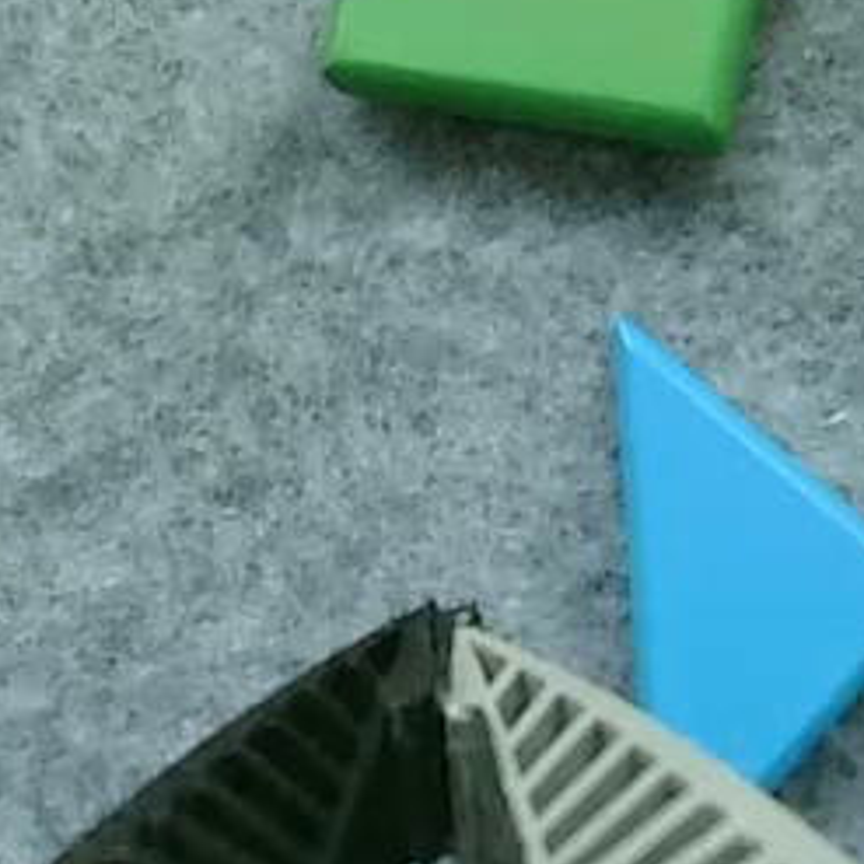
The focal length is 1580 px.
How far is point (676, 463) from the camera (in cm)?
12.8
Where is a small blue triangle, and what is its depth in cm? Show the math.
Position in the image: (774, 599)
Opposite edges: (635, 633), (787, 455)
Span in the image = √((787 - 635)² + (633 - 455)²) = 234 px
Real span ≈ 1.9 cm
Distance from the camera = focal length · real span / span in the image = 1580 · 1.9 / 234 = 12.8 cm
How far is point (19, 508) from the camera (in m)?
0.15
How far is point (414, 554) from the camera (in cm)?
14.0
